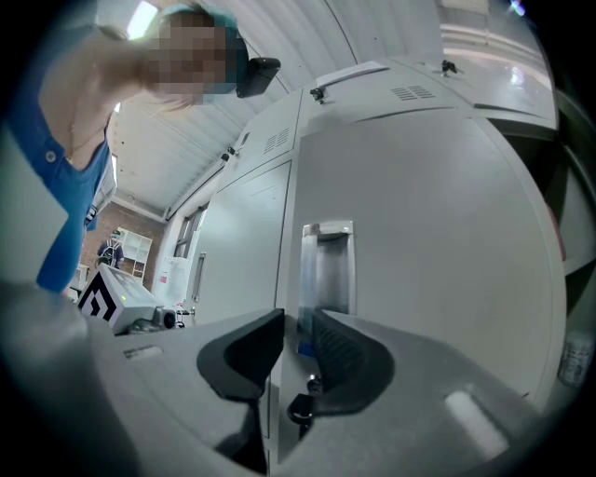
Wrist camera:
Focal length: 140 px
[request] How far is the locker door @ [428, 215] from me, looking through this camera, in mm? Roughly is fine.
[reply] approx. 96 millimeters
[request] The locker door @ [428, 215] from the spot at [329, 159], distance, in mm? Roughly is fine.
[reply] approx. 138 millimeters
[request] the depth at the spot at [353, 247], in mm? Roughly is fine.
[reply] approx. 124 millimeters
